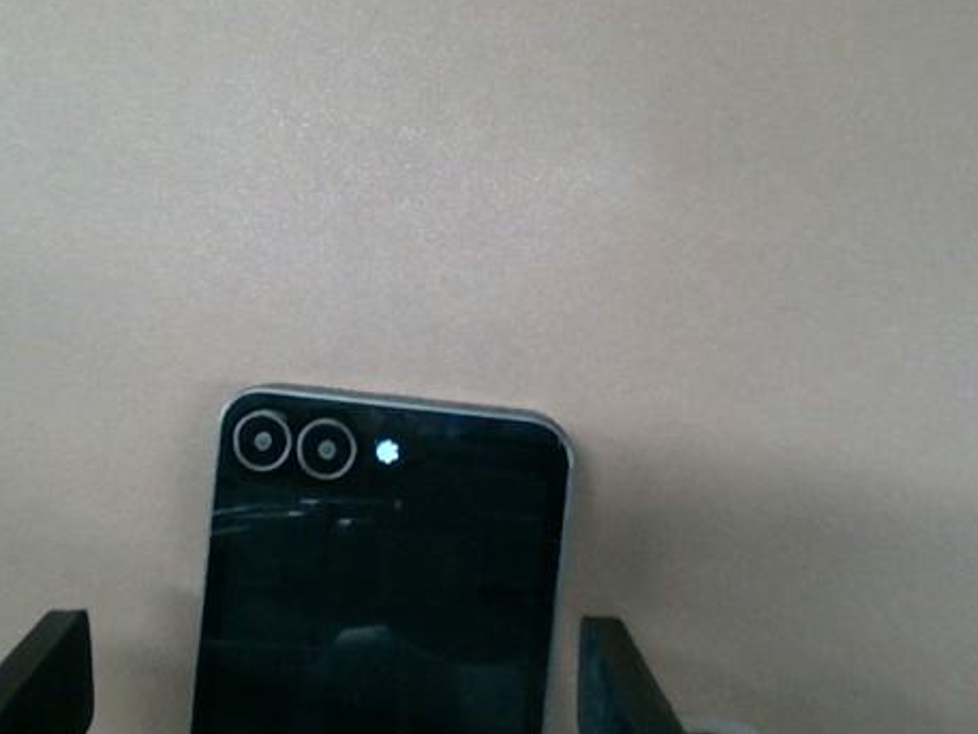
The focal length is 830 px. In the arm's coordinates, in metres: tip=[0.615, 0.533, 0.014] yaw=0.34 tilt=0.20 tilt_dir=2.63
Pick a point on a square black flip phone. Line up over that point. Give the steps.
Square black flip phone: pixel (388, 529)
Where the gripper would land: (348, 626)
Error right in the picture: about 0.008 m
Error up in the picture: about 0.020 m
Picture right, in the arm's axes = (cos(yaw), sin(yaw)) = (cos(0.34), sin(0.34)) = (0.943, 0.333)
Picture up, in the arm's axes = (-sin(yaw), cos(yaw)) = (-0.333, 0.943)
Move = error right * picture right + error up * picture up = 0.008 * (0.943, 0.333) + 0.020 * (-0.333, 0.943) = (0.001, 0.022) m
Target = tip + move = (0.615, 0.533) + (0.001, 0.022) = (0.616, 0.555) m
Distance to move = sqrt(0.001^2 + 0.022^2) = 0.022 m
Lined up before moving (within 0.02 m)? 0.022 >= 0.02, so no
